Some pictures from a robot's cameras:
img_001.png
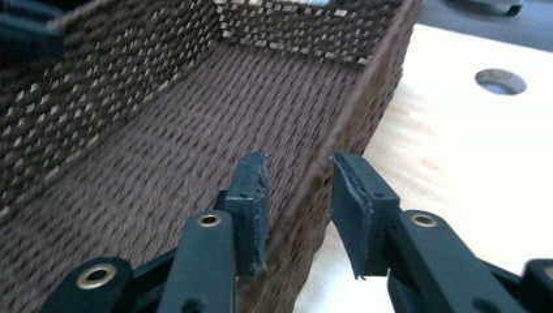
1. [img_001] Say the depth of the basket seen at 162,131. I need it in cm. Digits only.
30.0
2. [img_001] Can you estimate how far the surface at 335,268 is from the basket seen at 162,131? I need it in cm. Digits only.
21.8
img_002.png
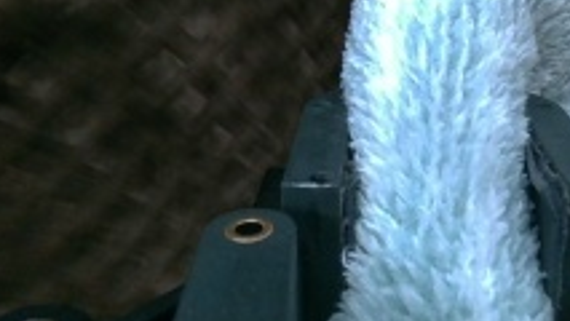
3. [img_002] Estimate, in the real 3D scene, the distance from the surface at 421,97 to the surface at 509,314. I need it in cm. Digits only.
3.0
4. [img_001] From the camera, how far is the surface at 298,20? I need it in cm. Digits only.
32.9
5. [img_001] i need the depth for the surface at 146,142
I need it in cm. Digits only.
29.2
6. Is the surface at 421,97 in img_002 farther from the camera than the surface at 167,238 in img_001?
no
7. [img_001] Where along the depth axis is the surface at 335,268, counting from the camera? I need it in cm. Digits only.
20.6
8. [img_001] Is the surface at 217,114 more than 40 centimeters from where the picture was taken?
no
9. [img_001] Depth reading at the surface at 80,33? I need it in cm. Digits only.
24.9
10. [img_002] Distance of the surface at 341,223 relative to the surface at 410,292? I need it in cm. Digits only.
1.2
